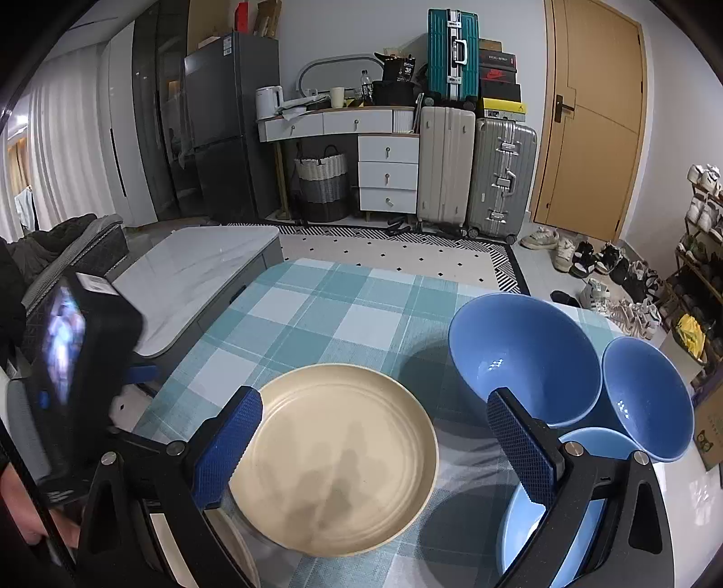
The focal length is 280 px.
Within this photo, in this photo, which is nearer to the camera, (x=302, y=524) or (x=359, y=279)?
(x=302, y=524)

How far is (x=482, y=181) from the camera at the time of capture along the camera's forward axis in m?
1.31

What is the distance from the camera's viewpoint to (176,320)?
0.51 meters

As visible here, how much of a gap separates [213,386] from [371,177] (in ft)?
4.82

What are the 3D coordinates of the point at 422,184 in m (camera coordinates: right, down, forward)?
(0.266, -0.719, 1.420)

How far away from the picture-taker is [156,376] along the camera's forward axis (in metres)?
0.20

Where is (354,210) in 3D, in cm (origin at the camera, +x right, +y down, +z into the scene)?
(-13.9, -69.4, 178.0)

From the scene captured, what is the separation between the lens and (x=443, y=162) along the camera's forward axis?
4.269ft

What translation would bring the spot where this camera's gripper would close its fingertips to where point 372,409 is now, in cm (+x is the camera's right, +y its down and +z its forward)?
(-0.3, 6.2, 14.5)

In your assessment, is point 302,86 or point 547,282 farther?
point 302,86

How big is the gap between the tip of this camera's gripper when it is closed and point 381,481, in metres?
0.15

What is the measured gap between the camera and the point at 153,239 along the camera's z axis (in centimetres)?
160.8

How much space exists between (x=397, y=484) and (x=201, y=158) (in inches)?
85.51

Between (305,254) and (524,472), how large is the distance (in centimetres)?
144.0

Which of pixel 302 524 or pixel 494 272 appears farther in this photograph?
pixel 494 272

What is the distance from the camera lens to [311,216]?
1.70 m

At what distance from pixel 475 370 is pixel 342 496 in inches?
7.50

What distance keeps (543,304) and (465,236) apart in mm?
1370

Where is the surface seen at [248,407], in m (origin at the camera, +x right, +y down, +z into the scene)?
(-0.049, 0.037, 0.096)

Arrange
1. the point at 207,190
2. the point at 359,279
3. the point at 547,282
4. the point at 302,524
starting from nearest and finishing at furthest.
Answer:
the point at 302,524
the point at 359,279
the point at 547,282
the point at 207,190

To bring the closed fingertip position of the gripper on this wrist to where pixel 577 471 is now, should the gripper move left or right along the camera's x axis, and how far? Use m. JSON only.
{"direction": "right", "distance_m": 0.056}

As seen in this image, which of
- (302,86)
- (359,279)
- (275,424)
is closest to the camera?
(275,424)

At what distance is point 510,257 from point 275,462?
150.3 cm

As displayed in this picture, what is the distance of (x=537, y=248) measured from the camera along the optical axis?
4.809ft

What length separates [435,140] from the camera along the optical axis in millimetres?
1231

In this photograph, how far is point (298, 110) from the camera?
1.24 meters

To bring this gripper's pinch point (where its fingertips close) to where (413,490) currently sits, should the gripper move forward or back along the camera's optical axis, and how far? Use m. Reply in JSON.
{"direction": "forward", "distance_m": 0.077}
